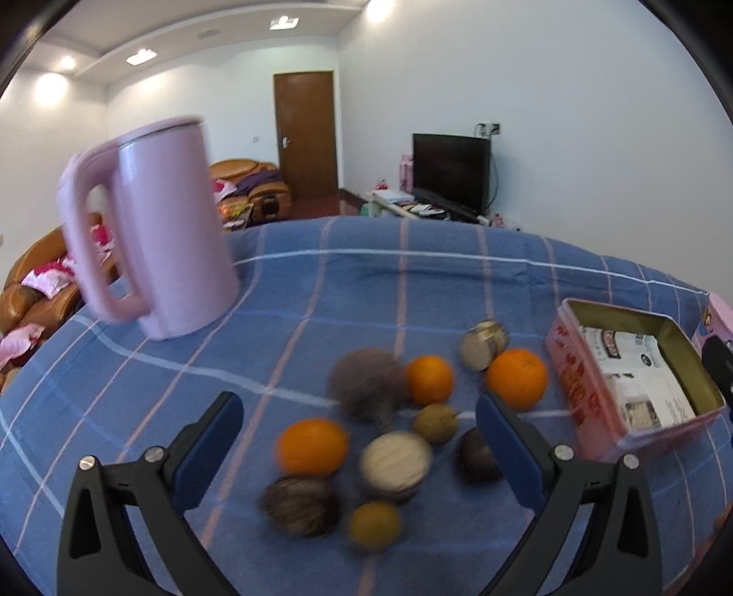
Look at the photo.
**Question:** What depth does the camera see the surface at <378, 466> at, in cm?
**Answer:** 12.3

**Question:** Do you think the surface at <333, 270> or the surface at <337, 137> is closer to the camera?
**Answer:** surface at <333, 270>

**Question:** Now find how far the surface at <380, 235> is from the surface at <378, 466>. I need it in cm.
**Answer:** 24.5

